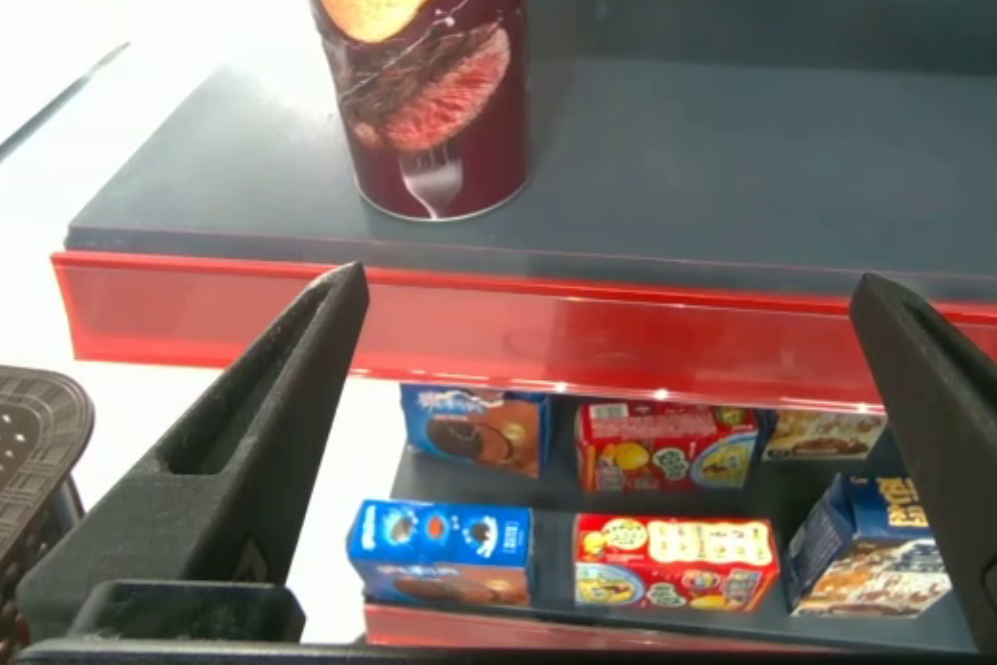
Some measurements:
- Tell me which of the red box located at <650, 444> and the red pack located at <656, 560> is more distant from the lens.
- The red box, by depth.
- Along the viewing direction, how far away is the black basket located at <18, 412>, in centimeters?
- That's 25.2 centimeters.
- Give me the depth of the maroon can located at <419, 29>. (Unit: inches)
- Somewhere near 7.1 inches.
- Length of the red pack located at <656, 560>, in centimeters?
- About 15.7 centimeters.
